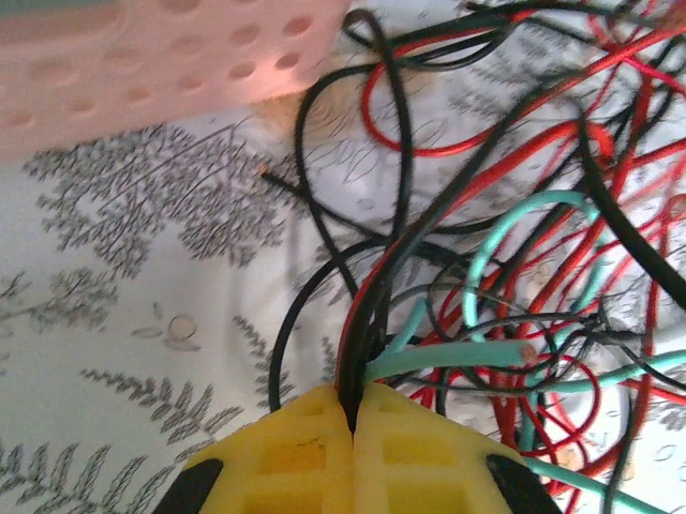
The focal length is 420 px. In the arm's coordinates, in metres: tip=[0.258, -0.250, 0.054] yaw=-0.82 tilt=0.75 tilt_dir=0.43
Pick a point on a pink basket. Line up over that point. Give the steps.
Pink basket: pixel (161, 64)
Spot straight below the gripper: (319, 398)
Error right in the picture ≈ -0.049 m
Error up in the picture ≈ 0.085 m
Picture right, in the arm's axes = (cos(yaw), sin(yaw)) = (cos(-0.82), sin(-0.82)) = (0.682, -0.731)
Picture up, in the arm's axes = (-sin(yaw), cos(yaw)) = (0.731, 0.682)
Move = error right · picture right + error up · picture up = -0.049 · (0.682, -0.731) + 0.085 · (0.731, 0.682) = (0.029, 0.094) m
Goal = tip + move = (0.258, -0.250) + (0.029, 0.094) = (0.287, -0.156) m
Length of the move = √(0.029² + 0.094²) = 0.098 m
Lined up already (within 0.02 m)? 0.098 ≥ 0.02, so no
